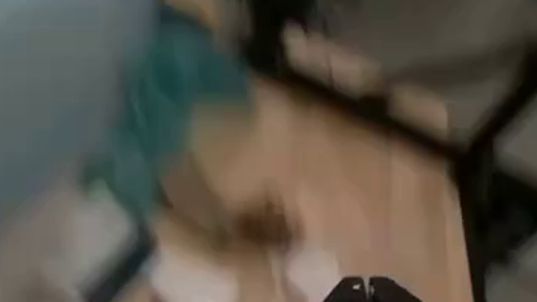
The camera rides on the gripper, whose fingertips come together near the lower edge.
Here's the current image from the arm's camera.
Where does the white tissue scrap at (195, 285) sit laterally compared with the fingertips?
Left 4.8 inches.
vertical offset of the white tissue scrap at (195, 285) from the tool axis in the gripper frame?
Down 6.0 inches.
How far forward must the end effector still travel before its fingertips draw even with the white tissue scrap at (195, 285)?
11.3 inches.
